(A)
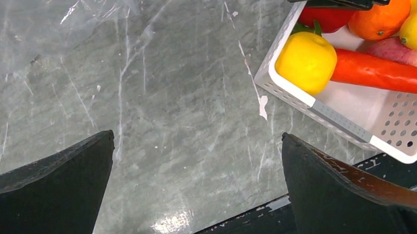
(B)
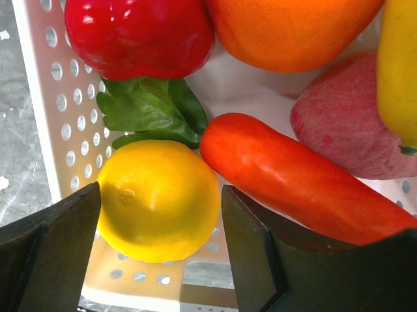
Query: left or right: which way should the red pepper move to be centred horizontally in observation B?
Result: Right.
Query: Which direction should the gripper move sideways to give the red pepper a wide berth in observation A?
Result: Left.
